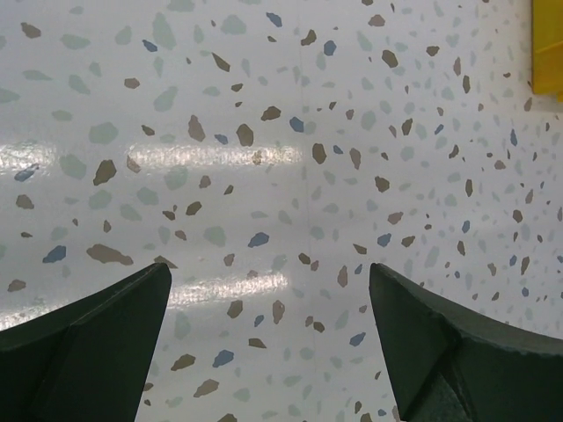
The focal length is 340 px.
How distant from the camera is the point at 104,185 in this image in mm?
244

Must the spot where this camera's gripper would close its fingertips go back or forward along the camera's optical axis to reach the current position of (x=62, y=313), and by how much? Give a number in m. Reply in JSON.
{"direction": "back", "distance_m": 0.059}

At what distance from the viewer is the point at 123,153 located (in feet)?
0.814

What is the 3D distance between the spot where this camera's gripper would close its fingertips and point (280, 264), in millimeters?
155

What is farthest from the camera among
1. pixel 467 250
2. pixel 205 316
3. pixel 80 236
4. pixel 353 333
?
pixel 467 250

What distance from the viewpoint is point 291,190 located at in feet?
0.999

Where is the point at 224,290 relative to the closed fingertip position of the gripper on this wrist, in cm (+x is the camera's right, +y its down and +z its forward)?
(-4.3, 3.9, 13.4)

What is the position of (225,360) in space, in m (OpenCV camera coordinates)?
(-0.051, 0.122, 0.285)

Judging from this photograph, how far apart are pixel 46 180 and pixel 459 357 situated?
0.259 metres

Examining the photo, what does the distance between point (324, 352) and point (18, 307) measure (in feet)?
0.803

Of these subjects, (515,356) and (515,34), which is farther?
(515,34)

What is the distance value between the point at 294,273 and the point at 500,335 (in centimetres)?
23.9

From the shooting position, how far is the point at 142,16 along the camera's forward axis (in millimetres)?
250

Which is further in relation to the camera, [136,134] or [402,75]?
[402,75]

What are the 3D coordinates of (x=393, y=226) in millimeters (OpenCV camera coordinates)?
(110, 13, 354)

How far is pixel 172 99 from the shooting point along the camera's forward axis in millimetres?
261

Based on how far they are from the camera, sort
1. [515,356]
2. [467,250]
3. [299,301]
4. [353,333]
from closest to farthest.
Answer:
[515,356] < [299,301] < [353,333] < [467,250]

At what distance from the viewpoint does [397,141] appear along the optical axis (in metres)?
0.352

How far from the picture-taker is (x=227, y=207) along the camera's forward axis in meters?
0.281

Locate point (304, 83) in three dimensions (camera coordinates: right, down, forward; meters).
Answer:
(0.016, -0.116, 0.306)

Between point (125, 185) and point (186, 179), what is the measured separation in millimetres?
44

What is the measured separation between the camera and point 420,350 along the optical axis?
94mm

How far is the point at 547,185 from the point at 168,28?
0.501m

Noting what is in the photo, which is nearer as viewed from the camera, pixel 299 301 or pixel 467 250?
pixel 299 301

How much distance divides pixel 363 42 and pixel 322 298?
0.819 feet

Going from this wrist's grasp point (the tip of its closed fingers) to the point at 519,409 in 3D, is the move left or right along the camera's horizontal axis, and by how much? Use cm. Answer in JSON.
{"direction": "right", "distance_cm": 4.8}

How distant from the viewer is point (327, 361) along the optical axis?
1.070 ft
